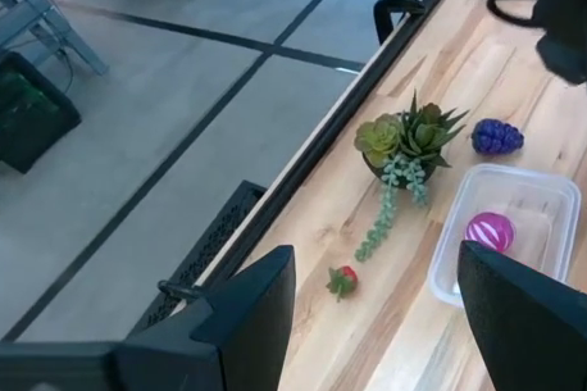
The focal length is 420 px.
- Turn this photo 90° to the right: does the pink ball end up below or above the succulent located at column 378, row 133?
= below
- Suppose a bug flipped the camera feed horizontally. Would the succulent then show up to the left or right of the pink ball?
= right
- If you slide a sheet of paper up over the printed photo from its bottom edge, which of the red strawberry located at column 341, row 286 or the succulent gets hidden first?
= the red strawberry
